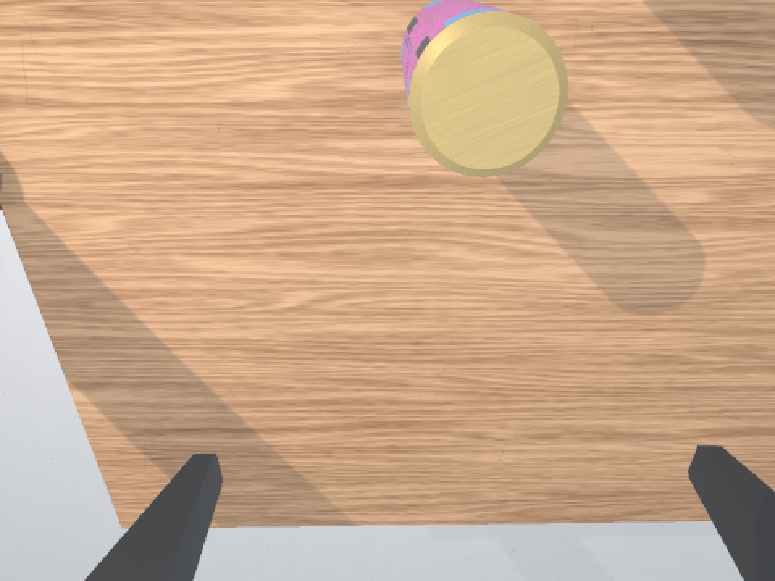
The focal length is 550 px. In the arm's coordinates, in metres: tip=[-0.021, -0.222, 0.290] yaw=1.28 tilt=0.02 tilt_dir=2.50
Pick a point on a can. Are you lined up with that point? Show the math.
Can: pixel (481, 86)
Spot straight below the gripper: (409, 124)
Offset right in the picture ~ 0.020 m
Offset up in the picture ~ 0.042 m
Picture right, in the arm's axes = (cos(yaw), sin(yaw)) = (cos(1.28), sin(1.28)) = (0.287, 0.958)
Picture up, in the arm's axes = (-sin(yaw), cos(yaw)) = (-0.958, 0.287)
Move = offset right * picture right + offset up * picture up = 0.020 * (0.287, 0.958) + 0.042 * (-0.958, 0.287) = (-0.034, 0.031) m
Target = tip + move = (-0.021, -0.222) + (-0.034, 0.031) = (-0.055, -0.191) m
Distance to move = sqrt((-0.034)**2 + 0.031**2) = 0.046 m
Lined up (within 0.02 m)? 0.046 >= 0.02, so no
